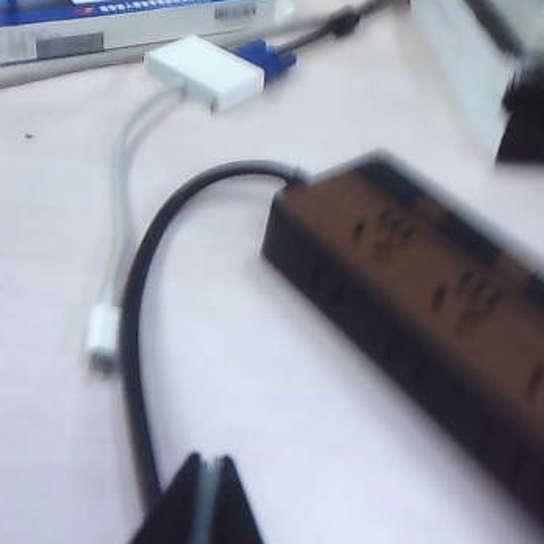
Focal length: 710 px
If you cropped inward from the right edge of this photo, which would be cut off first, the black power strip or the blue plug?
the black power strip
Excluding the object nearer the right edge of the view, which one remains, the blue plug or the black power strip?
the blue plug
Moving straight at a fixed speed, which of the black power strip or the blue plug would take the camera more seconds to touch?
the blue plug
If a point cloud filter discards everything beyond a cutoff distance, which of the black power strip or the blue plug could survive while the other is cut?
the black power strip
